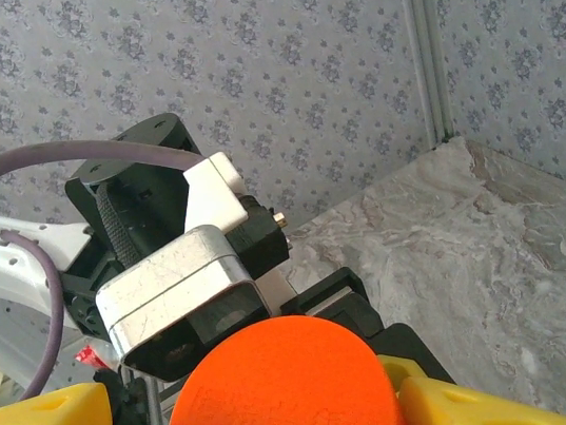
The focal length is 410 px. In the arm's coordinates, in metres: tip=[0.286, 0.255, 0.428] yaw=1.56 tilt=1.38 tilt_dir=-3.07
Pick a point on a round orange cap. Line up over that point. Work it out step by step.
Round orange cap: pixel (285, 412)
Where the gripper would land: (253, 400)
Gap right in the image ≈ 0.008 m
Gap up in the image ≈ -0.009 m
Image right, in the arm's axes = (cos(yaw), sin(yaw)) = (cos(1.56), sin(1.56)) = (0.011, 1.000)
Image up, in the arm's axes = (-sin(yaw), cos(yaw)) = (-1.000, 0.011)
Move = gap right × image right + gap up × image up = 0.008 × (0.011, 1.000) + (-0.009) × (-1.000, 0.011) = (0.009, 0.008) m
Goal = tip + move = (0.286, 0.255) + (0.009, 0.008) = (0.295, 0.263) m
Distance to move = √(0.009² + 0.008²) = 0.012 m
Lined up before moving (within 0.02 m)? 0.012 < 0.02, so yes
